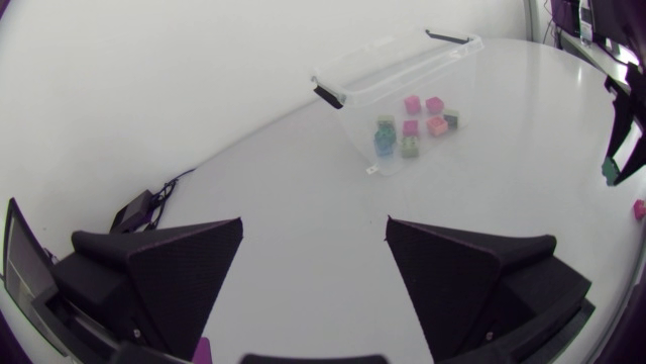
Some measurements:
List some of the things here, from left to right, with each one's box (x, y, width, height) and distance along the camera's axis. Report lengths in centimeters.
black power adapter: [110, 190, 44, 44], 57.1 cm
clear plastic bin: [312, 28, 171, 147], 27.8 cm
green cube: [374, 127, 23, 18], 32.0 cm
blue block: [374, 140, 21, 17], 33.6 cm
green cube: [376, 114, 19, 16], 29.8 cm
green cube: [401, 136, 18, 22], 35.5 cm
pink cube: [403, 120, 16, 16], 32.5 cm
pink cube: [404, 95, 17, 20], 29.4 cm
pink cube: [426, 116, 22, 20], 34.7 cm
pink cube: [426, 97, 18, 18], 31.4 cm
green cube: [443, 109, 16, 20], 35.0 cm

